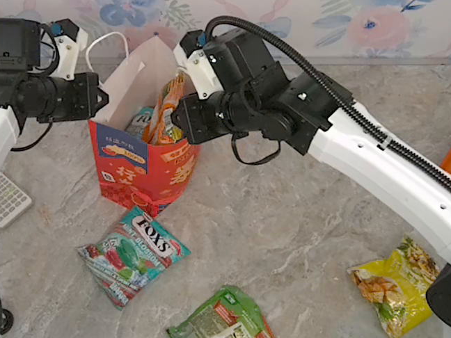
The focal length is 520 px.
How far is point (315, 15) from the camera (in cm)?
117.4
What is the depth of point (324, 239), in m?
0.952
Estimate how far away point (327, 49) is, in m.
1.247
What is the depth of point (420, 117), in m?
1.133
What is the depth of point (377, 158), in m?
0.513
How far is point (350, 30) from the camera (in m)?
1.213
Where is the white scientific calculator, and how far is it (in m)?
(8, 199), 0.982 m
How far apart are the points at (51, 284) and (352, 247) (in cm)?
53.7
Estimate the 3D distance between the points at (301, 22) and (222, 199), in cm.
46.4
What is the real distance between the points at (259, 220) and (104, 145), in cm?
33.6
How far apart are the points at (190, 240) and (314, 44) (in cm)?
57.6
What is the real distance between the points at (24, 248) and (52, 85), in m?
0.381
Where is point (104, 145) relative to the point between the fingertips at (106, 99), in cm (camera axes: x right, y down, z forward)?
0.0, 7.5, -1.2
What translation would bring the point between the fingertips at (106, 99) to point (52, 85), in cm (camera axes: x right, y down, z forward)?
-5.2, -1.4, -13.2
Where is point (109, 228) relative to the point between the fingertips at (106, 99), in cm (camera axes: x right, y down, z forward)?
-1.3, 23.5, 11.9
